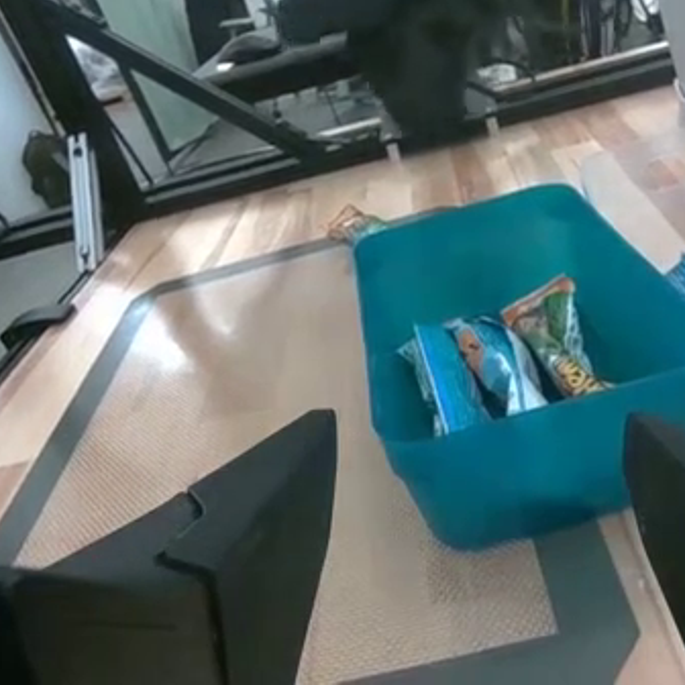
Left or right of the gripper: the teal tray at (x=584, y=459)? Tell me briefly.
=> Right, no doubt.
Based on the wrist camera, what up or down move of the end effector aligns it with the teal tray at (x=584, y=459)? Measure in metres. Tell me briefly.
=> That's 0.073 m down, gripper frame.
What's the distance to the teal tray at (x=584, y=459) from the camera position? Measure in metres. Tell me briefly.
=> Somewhere near 0.235 m.
